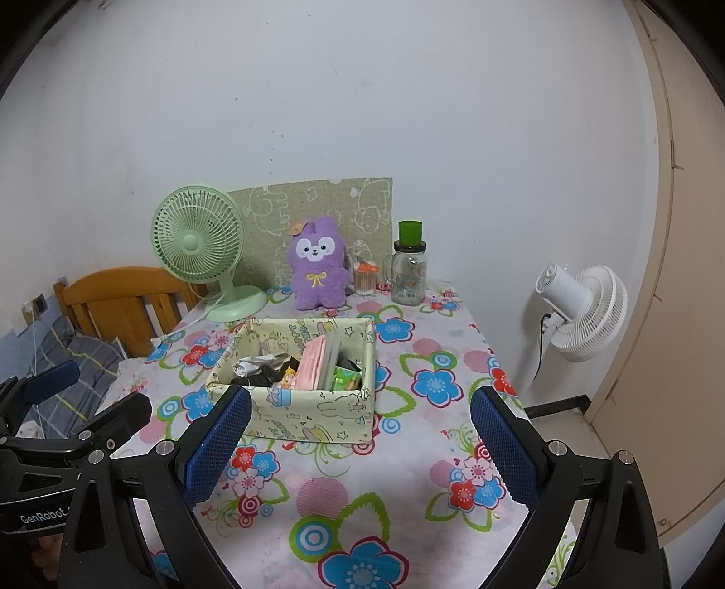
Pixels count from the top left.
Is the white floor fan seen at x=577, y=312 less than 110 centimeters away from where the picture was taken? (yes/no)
Yes.
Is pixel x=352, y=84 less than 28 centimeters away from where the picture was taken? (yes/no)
No.
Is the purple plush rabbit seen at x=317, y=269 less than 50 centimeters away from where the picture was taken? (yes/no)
No.
